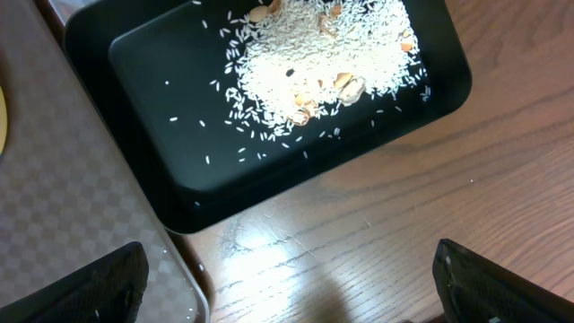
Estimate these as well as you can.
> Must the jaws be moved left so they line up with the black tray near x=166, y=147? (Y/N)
Y
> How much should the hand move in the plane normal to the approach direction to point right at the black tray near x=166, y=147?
The gripper should go 10.8 cm to the left and 2.8 cm down.
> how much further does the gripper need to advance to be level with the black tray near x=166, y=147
17.2 cm in the pointing direction.
